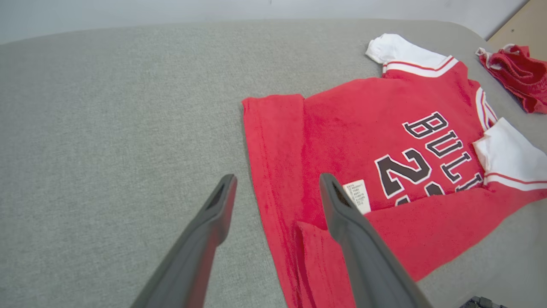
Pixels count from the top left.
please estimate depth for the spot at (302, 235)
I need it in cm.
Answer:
16.8 centimetres
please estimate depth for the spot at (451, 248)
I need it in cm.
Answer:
19.4 centimetres
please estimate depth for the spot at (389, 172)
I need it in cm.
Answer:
22.4 centimetres
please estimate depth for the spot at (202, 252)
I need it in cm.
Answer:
6.4 centimetres
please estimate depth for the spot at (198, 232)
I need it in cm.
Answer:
6.8 centimetres
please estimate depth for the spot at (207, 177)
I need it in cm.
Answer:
18.7 centimetres
